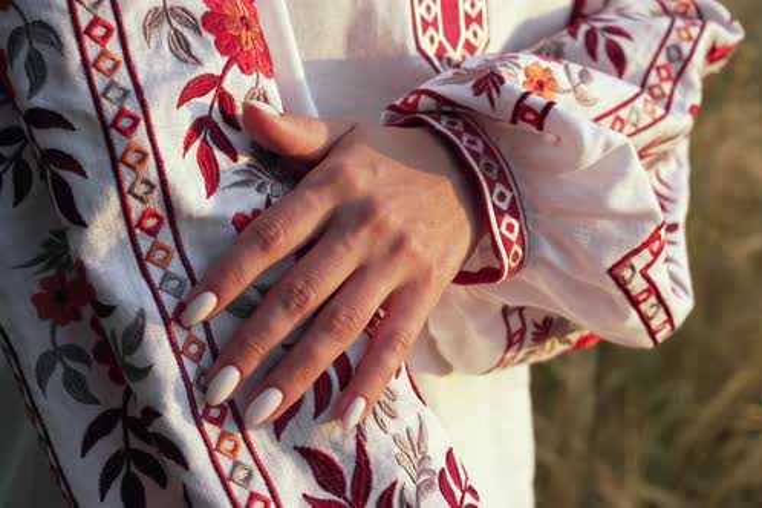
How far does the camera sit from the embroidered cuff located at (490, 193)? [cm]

around 87.4 centimetres

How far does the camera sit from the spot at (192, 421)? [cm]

around 75.8 centimetres

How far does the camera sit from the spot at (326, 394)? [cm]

around 80.2 centimetres

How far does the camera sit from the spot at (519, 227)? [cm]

around 89.1 centimetres

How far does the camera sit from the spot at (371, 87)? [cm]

around 89.8 centimetres

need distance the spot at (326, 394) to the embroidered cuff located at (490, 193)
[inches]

around 5.7 inches

